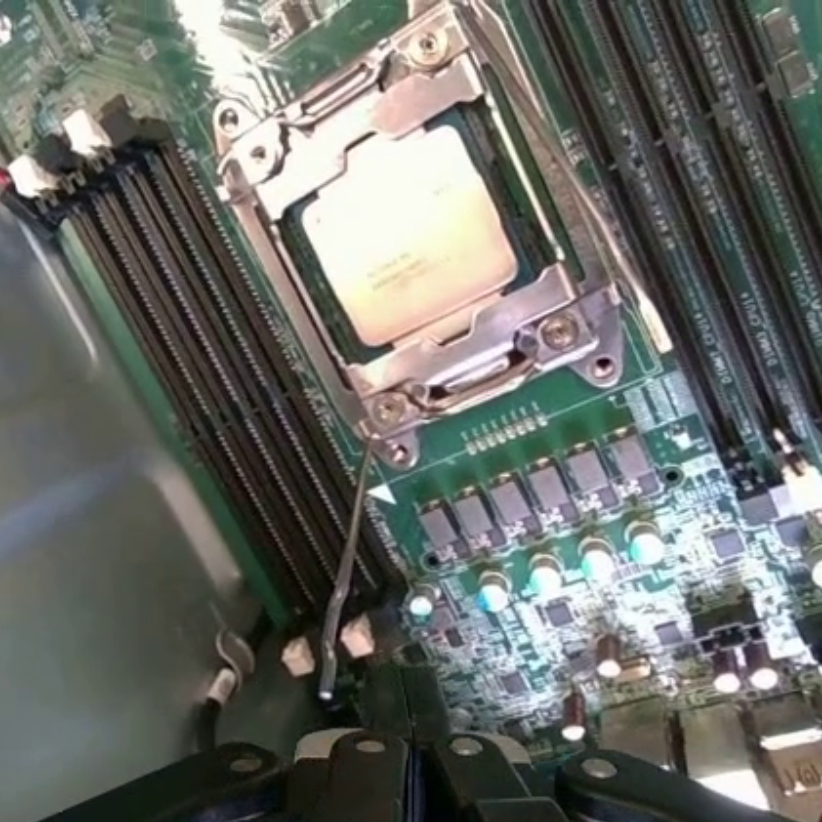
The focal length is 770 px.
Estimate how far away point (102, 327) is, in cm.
22.1
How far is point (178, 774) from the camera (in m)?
0.100
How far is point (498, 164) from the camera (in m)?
0.173
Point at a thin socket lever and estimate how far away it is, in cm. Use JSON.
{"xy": [348, 557], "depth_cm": 21.5}
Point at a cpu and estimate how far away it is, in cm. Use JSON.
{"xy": [407, 233], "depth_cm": 18.1}
